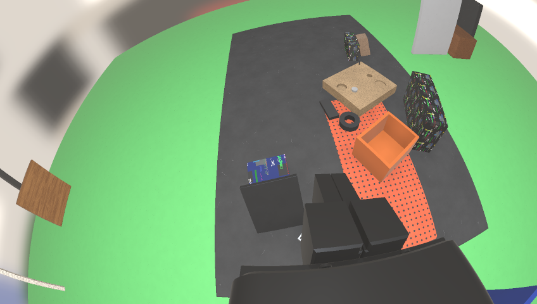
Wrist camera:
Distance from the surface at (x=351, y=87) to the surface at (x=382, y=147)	22.7 centimetres
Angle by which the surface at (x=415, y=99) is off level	90 deg
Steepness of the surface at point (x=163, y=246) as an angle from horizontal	0 deg
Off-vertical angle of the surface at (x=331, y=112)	89 deg
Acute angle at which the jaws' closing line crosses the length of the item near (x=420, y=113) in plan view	73 deg
